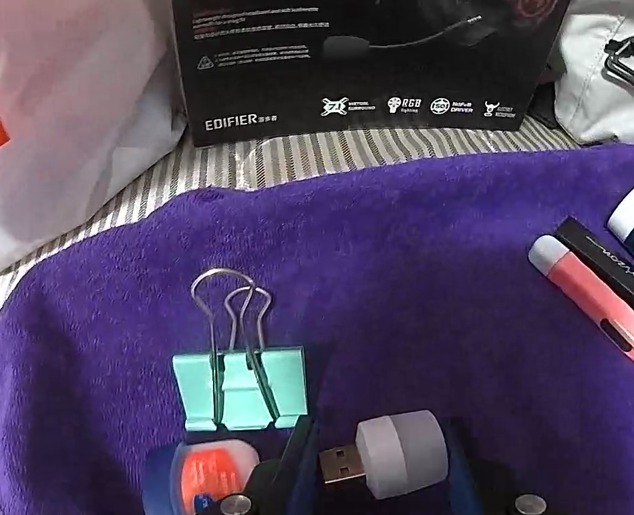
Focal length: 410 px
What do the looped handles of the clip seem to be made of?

They seem to be made of metal wire.

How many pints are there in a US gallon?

Eight pints

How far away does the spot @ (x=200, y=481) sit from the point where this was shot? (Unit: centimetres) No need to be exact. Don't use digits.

ten centimetres

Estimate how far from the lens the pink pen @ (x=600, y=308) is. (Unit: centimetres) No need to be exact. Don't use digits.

fourteen centimetres

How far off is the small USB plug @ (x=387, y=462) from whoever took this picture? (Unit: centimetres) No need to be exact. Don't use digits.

nine centimetres

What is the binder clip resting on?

The binder clip is resting on a purple towel.

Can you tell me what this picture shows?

A gripper is over a purple cloth holding a mint green binder clip, a USB device and a few other small items, with a black Edifier box behind them.

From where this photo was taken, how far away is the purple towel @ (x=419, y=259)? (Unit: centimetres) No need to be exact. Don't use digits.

sixteen centimetres

